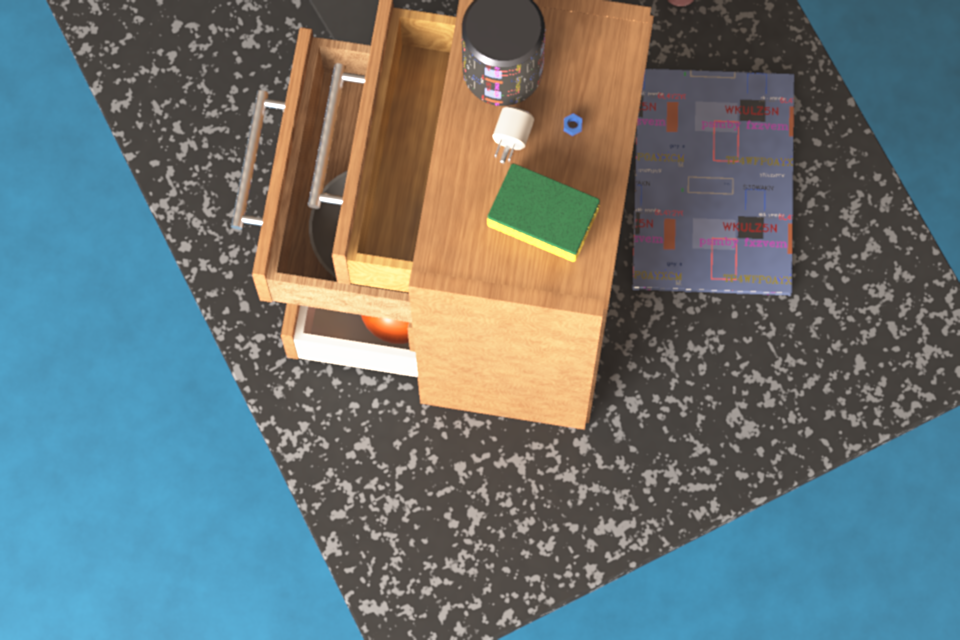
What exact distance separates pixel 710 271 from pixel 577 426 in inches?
8.80

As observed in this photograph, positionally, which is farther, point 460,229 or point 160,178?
point 160,178

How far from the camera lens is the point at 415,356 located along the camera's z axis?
2.772 m

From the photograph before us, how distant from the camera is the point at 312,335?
9.113ft

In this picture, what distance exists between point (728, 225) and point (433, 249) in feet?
1.872

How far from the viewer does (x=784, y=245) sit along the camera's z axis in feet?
9.473

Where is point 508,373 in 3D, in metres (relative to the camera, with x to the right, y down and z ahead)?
(0.028, 0.053, 2.662)

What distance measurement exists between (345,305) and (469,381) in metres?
0.182

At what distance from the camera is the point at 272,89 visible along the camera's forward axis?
2946 millimetres

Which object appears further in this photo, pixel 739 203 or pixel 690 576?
pixel 690 576

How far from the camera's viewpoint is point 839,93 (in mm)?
2943

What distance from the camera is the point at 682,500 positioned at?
2826 millimetres

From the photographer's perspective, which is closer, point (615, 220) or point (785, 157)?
point (615, 220)

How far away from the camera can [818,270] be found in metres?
2.890

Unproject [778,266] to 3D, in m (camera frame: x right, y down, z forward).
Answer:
(0.321, -0.058, 2.881)

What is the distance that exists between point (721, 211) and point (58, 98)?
117.9 centimetres

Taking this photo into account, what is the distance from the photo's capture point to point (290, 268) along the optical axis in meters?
2.641
